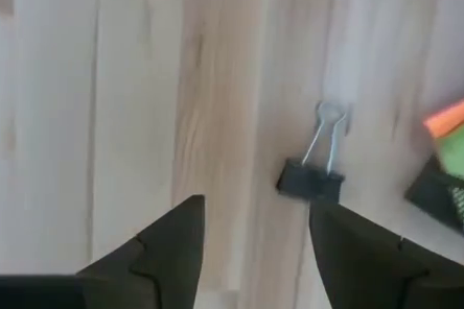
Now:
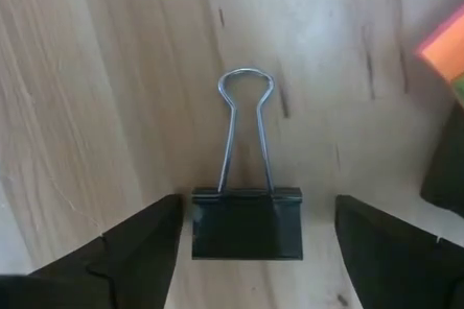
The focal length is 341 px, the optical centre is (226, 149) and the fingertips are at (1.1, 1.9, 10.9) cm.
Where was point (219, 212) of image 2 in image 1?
[302, 171]
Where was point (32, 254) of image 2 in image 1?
[175, 175]
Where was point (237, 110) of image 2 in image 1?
[323, 124]
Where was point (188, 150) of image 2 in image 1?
[290, 137]
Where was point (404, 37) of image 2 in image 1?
[418, 111]
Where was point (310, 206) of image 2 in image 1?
[346, 187]
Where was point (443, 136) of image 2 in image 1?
[424, 167]
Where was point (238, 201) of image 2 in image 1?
[309, 171]
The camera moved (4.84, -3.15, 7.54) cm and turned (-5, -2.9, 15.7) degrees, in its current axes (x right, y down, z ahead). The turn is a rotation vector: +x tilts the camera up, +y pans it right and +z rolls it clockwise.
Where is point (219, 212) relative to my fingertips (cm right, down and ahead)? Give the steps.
Same point in image 1: (302, 171)
Lens distortion: small
Corrected for the turn = (302, 171) rotated by (5, 2.9, -15.7) degrees = (319, 118)
Shift in x = 319 - 219 = 100 px
Pixels from centre = 319 - 226 = 93 px
Depth = (focal length * move right - pixels from centre * move ahead) / shift = (341 * 4.84 - 93 * 7.54) / 100 = (1650.44 - 701.22) / 100 = 949.22 / 100 = 9.5 cm
Right of the camera = (x - centre x) * depth / focal length = (219 - 226) * 9.5 / 341 = -0.2 cm
Down from the camera = (y - centre y) * depth / focal length = (212 - 149) * 9.5 / 341 = 1.8 cm
Offset = (right, down, depth) - fingertips = (-0.2, 1.8, 9.5) - (1.1, 1.9, 10.9) = (-1.3, -0.1, -1.4) cm
Would closing now pinch that exact spot? yes
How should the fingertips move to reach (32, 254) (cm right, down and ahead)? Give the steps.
Same point in image 1: (175, 175)
Lens distortion: small
Corrected for the turn = (175, 175) rotated by (5, 2.9, -15.7) degrees = (197, 156)
Shift in x = 197 - 32 = 165 px
Pixels from centre = 197 - 226 = -29 px
Depth = (focal length * move right - pixels from centre * move ahead) / shift = (341 * 4.84 - (-29) * 7.54) / 165 = (1650.44 - (-218.66)) / 165 = 1869.1 / 165 = 11.3 cm
Right of the camera = (x - centre x) * depth / focal length = (32 - 226) * 11.3 / 341 = -6.4 cm
Down from the camera = (y - centre y) * depth / focal length = (254 - 149) * 11.3 / 341 = 3.5 cm
Offset = (right, down, depth) - fingertips = (-6.4, 3.5, 11.3) - (1.1, 1.9, 10.9) = (-7.5, 1.6, 0.4) cm
Would closing now pinch that exact spot? no
